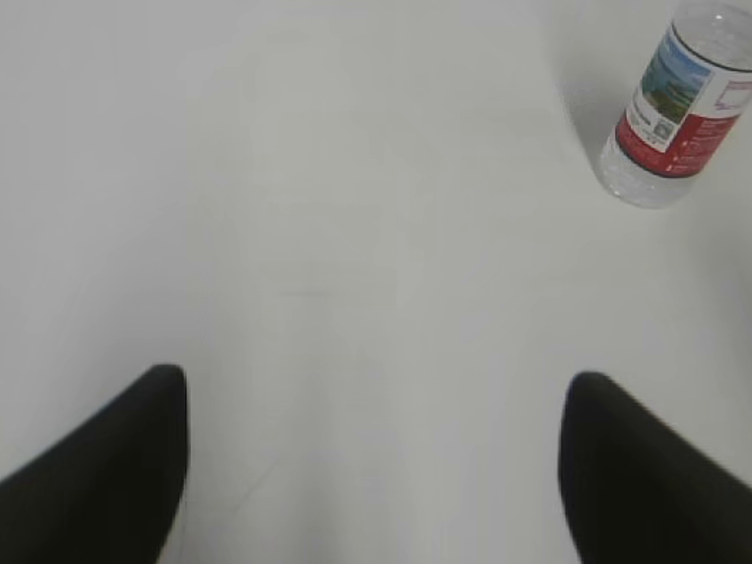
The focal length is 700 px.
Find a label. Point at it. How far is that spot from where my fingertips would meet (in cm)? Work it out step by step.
Where the fingertips would meet: pixel (386, 408), depth ≈ 12.0 cm
Label: pixel (682, 107), depth ≈ 39.8 cm
Ahead = object depth - fingertip depth = 39.8 - 12.0 = 27.8 cm
Right of the fingertips ≈ 17.3 cm
Down from the fingertips ≈ -9.6 cm
Total distance = sqrt(ahead^2 + right^2 + down^2) = sqrt(27.8^2 + 17.3^2 + (-9.6)^2) = 34.1 cm
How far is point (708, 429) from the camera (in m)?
0.376
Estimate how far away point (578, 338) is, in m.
0.406
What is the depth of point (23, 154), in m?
0.458
